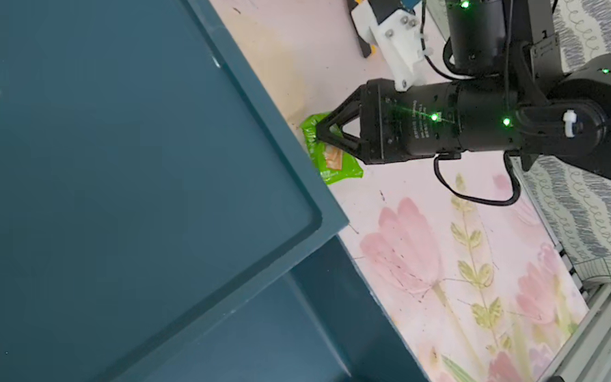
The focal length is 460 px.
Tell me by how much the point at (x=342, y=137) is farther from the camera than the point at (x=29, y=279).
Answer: by 29.4 centimeters
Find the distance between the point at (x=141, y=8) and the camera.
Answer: It's roughly 20.3 centimeters from the lens.
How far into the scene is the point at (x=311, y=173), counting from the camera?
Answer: Somewhere near 20.9 centimeters.
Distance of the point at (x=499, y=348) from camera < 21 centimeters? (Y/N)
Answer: N
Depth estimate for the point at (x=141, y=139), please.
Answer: It's 18.4 centimeters away.
